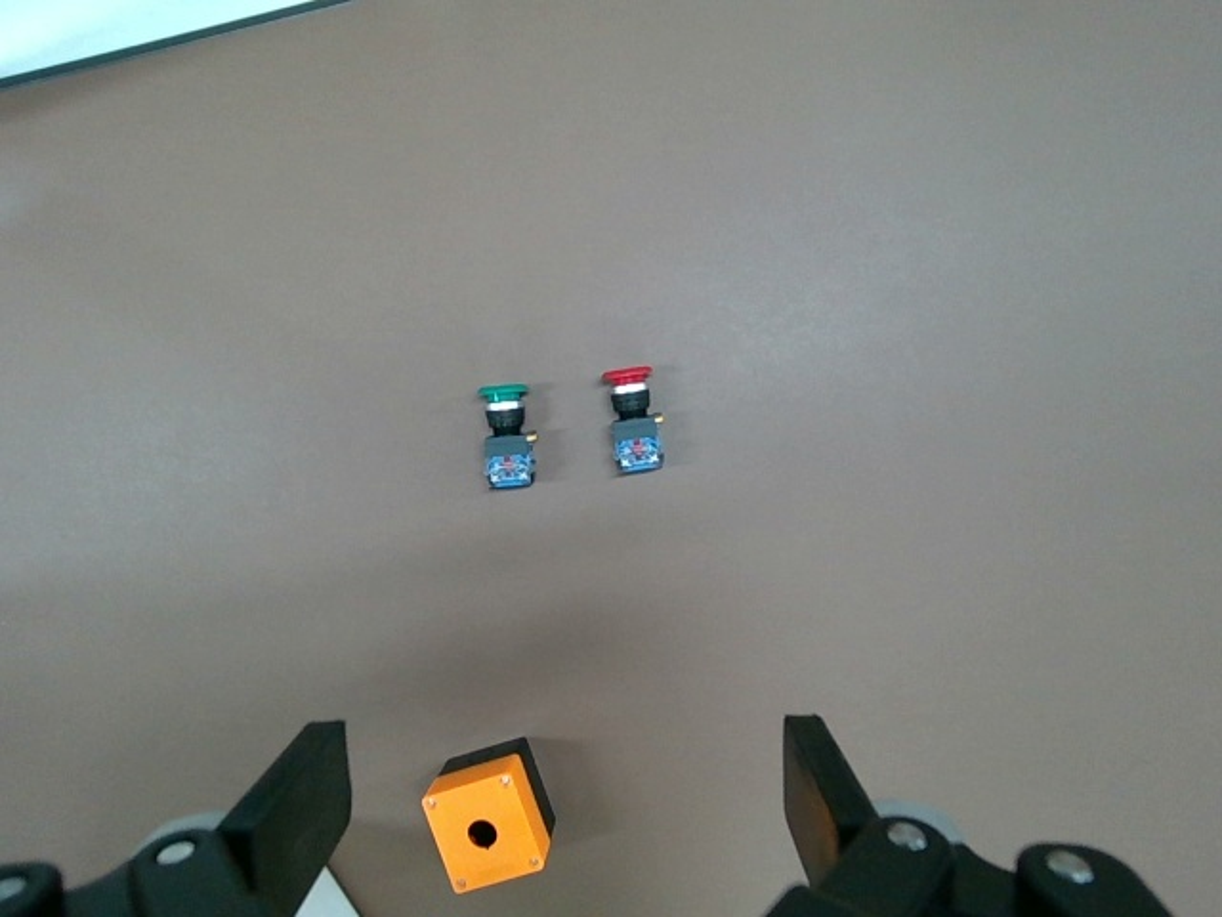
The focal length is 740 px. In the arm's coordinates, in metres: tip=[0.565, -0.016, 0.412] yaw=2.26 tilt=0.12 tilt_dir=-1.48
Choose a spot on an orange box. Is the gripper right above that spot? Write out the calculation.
Orange box: at (489, 816)
Spot straight below the gripper: (649, 510)
Offset right in the picture ≈ -0.117 m
Offset up in the picture ≈ -0.219 m
Picture right, in the arm's axes = (cos(yaw), sin(yaw)) = (cos(2.26), sin(2.26)) = (-0.636, 0.772)
Picture up, in the arm's axes = (-sin(yaw), cos(yaw)) = (-0.772, -0.636)
Move = offset right · picture right + offset up · picture up = -0.117 · (-0.636, 0.772) + (-0.219) · (-0.772, -0.636) = (0.243, 0.049) m
New position = tip + move = (0.565, -0.016) + (0.243, 0.049) = (0.808, 0.033) m
Length of the move = √(0.243² + 0.049²) = 0.248 m
Lined up (within 0.02 m)? 0.248 ≥ 0.02, so no
